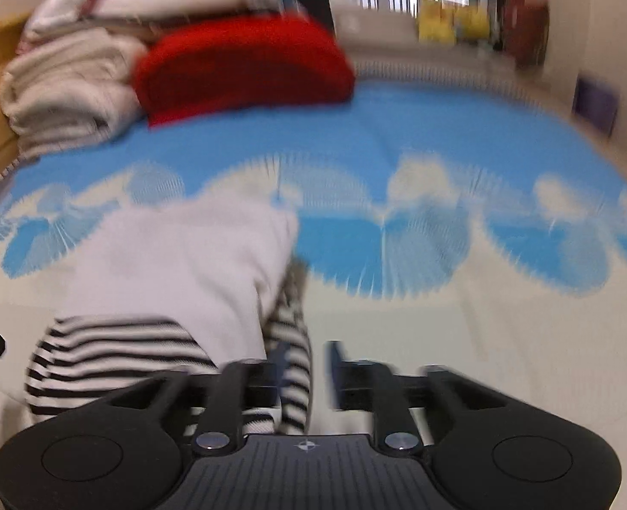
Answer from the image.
Please compare point [186, 211] and point [426, 93] and say which is nearer to the camera.
Point [186, 211]
Tell me the distance from the viewpoint to point [429, 332].
Roughly 301 millimeters
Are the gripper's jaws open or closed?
Open
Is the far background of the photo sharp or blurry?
Blurry
What's the distance to the garment at [174, 268] from the camera position?
Roughly 270 millimeters
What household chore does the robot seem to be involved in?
Handling or folding laundry
